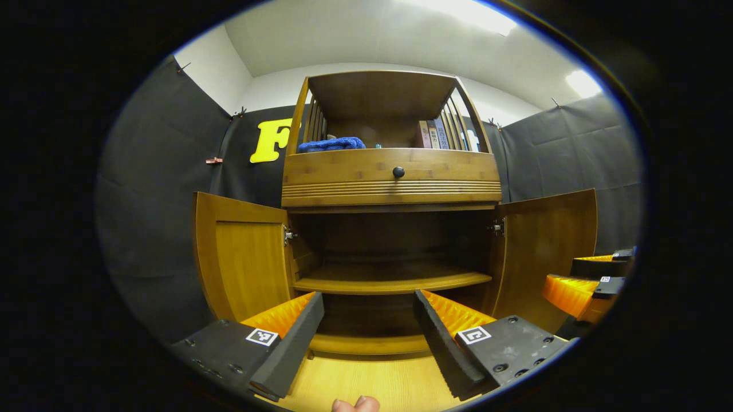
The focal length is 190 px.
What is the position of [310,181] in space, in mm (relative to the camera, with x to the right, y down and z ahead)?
(-136, -78, 430)

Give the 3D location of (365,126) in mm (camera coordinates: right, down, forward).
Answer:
(-6, -493, 871)

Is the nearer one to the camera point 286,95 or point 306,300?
point 306,300

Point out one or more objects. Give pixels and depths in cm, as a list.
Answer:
- shoe cabinet (392, 177): 42.0 cm

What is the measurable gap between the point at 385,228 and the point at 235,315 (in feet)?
2.190

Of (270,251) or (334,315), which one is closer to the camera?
(270,251)

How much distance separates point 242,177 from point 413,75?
3.377 ft

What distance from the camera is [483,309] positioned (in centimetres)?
37.9

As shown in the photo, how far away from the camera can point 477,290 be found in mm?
439

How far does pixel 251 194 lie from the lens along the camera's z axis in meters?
0.856

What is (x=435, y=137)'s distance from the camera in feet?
2.204

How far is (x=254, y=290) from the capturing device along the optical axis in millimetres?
243

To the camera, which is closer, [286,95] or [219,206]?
[219,206]

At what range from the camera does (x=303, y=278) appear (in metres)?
0.506

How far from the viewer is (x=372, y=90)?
2.063ft

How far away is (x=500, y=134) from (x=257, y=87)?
6.894 feet

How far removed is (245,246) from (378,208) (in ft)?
0.963

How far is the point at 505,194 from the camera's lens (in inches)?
41.63
